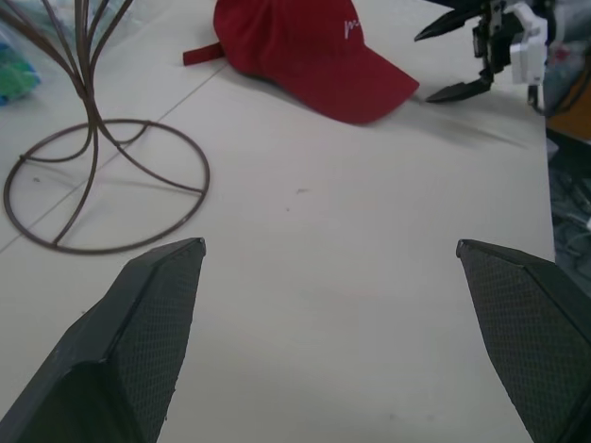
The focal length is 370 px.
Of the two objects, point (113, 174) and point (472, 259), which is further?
point (113, 174)

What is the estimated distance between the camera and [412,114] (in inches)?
17.00

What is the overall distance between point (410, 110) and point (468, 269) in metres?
0.379

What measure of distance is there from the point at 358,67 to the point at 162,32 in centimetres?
25.7

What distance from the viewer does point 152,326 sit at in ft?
0.228

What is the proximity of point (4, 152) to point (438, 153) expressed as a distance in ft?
1.330

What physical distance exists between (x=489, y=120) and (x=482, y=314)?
0.427 metres

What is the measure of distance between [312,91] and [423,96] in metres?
0.149

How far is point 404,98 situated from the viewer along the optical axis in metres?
0.428

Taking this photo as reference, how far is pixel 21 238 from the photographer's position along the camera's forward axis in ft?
0.868

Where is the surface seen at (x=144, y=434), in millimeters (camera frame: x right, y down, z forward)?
(-27, 38, 65)

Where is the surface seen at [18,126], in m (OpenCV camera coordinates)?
(-0.252, -0.086, 0.336)

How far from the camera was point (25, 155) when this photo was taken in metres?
0.311

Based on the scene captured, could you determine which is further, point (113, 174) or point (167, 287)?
point (113, 174)

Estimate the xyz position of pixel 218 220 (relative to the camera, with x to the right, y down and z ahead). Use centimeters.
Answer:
(-6.1, -0.1, 29.7)

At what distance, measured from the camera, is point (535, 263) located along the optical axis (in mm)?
74

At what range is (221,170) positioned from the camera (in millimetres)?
333

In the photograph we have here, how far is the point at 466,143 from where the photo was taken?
406 mm

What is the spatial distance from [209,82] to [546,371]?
42.3 cm

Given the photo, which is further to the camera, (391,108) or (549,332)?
(391,108)

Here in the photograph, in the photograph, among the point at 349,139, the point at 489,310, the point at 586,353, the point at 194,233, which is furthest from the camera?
the point at 349,139

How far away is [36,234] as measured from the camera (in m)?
0.268

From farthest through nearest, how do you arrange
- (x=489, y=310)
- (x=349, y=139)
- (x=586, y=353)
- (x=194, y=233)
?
(x=349, y=139) > (x=194, y=233) > (x=489, y=310) > (x=586, y=353)
